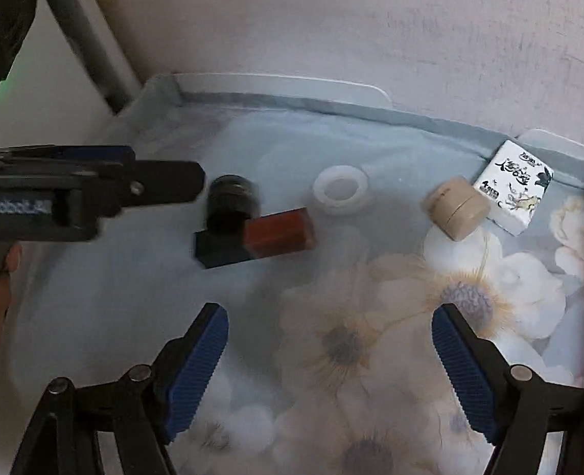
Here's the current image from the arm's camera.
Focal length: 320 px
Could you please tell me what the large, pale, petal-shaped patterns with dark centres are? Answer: They are flowers printed on the surface covering.
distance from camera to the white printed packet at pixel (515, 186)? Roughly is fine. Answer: around 0.16 meters
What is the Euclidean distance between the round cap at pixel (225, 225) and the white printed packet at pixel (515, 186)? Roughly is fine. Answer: around 0.20 meters
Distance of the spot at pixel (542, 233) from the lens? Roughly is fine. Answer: around 0.17 meters
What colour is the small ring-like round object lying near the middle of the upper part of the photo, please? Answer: It is white.
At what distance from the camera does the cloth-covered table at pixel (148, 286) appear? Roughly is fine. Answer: around 0.22 meters
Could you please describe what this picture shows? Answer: The picture shows several small objects scattered on a surface with a floral pattern, with dark gripper parts visible at the edges.
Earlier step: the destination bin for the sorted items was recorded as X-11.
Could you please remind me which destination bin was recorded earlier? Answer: The destination bin was recorded as X-11.
